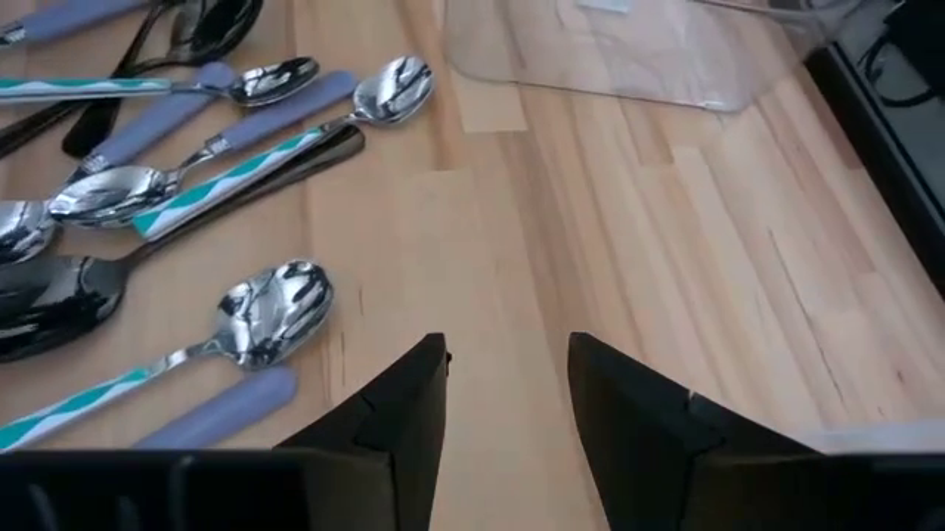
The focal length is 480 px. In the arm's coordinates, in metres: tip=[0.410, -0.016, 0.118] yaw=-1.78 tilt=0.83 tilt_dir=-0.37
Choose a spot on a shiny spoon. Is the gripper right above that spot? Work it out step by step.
Shiny spoon: pixel (273, 313)
Going straight down, the gripper lands at: (443, 426)
Error right in the image ≈ -0.080 m
Error up in the image ≈ 0.043 m
Image right, in the arm's axes = (cos(yaw), sin(yaw)) = (cos(-1.78), sin(-1.78)) = (-0.208, -0.978)
Image up, in the arm's axes = (-sin(yaw), cos(yaw)) = (0.978, -0.208)
Move = error right × image right + error up × image up = -0.080 × (-0.208, -0.978) + 0.043 × (0.978, -0.208) = (0.059, 0.069) m
Target = tip + move = (0.410, -0.016) + (0.059, 0.069) = (0.469, 0.053) m
Distance to move = √(0.059² + 0.069²) = 0.091 m
Lined up (within 0.02 m)? 0.091 ≥ 0.02, so no
